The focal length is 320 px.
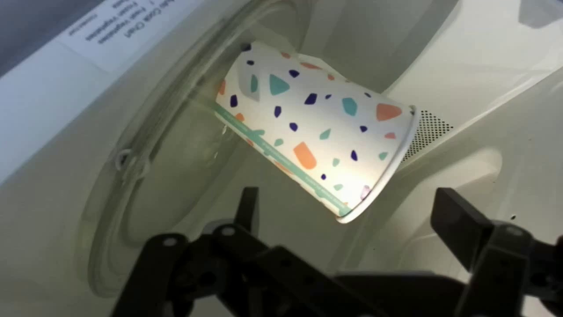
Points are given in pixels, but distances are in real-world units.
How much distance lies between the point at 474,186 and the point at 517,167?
2.69 inches

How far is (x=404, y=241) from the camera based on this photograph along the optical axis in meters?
0.334

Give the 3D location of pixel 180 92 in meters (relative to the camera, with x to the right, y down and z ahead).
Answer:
(-0.054, -0.035, 0.169)

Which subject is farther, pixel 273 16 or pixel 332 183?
pixel 273 16

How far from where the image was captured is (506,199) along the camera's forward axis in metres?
0.205

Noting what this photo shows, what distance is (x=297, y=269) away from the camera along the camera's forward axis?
87 mm

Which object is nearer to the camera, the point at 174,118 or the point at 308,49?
the point at 174,118

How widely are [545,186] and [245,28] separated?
0.638 feet

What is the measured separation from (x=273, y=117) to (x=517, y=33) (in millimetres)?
185

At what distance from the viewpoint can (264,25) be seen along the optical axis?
214 millimetres

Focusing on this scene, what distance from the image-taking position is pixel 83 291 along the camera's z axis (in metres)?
0.201

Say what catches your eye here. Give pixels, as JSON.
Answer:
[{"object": "glass turntable", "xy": [184, 171]}]

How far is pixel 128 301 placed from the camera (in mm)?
81

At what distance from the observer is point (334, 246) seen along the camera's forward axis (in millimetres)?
445

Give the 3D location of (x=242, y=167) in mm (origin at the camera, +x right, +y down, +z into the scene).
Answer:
(-60, 12, 465)

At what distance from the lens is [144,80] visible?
0.140 meters

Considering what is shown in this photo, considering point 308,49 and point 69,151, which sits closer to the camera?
point 69,151

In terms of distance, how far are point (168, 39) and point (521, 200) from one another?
212 millimetres
